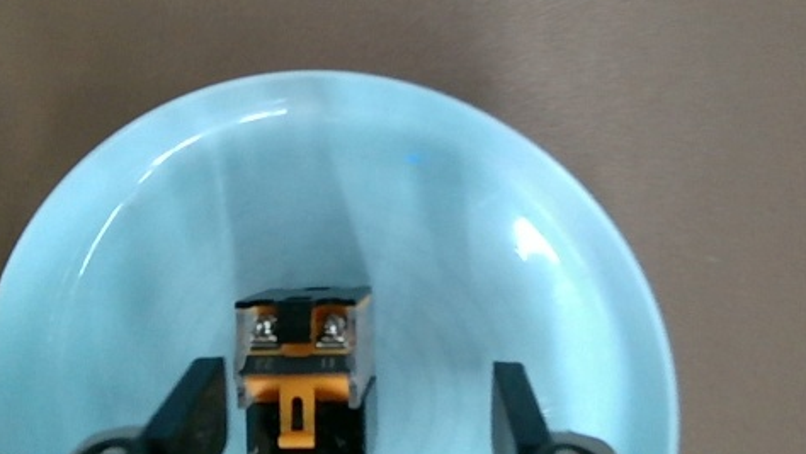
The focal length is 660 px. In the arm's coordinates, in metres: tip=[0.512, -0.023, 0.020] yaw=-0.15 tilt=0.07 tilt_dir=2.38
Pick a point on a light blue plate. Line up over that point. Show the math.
Light blue plate: pixel (420, 237)
Going straight down, the gripper lands at: (363, 393)
Gap right in the image ≈ 0.015 m
Gap up in the image ≈ 0.036 m
Image right, in the arm's axes = (cos(yaw), sin(yaw)) = (cos(-0.15), sin(-0.15)) = (0.989, -0.149)
Image up, in the arm's axes = (-sin(yaw), cos(yaw)) = (0.149, 0.989)
Move = gap right * image right + gap up * image up = 0.015 * (0.989, -0.149) + 0.036 * (0.149, 0.989) = (0.020, 0.033) m
New position = tip + move = (0.512, -0.023) + (0.020, 0.033) = (0.532, 0.010) m
Length of the move = sqrt(0.020^2 + 0.033^2) = 0.039 m
Lined up already (within 0.02 m)? 0.039 >= 0.02, so no
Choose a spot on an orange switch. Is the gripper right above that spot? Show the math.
Orange switch: pixel (306, 390)
Going straight down, the gripper lands at: (363, 393)
Gap right in the image ≈ -0.011 m
Gap up in the image ≈ 0.006 m
Image right, in the arm's axes = (cos(yaw), sin(yaw)) = (cos(-0.15), sin(-0.15)) = (0.989, -0.149)
Image up, in the arm's axes = (-sin(yaw), cos(yaw)) = (0.149, 0.989)
Move = gap right * image right + gap up * image up = -0.011 * (0.989, -0.149) + 0.006 * (0.149, 0.989) = (-0.010, 0.008) m
New position = tip + move = (0.512, -0.023) + (-0.010, 0.008) = (0.502, -0.015) m
Length of the move = sqrt((-0.010)^2 + 0.008^2) = 0.013 m
Lined up (within 0.02 m)? 0.013 < 0.02, so yes
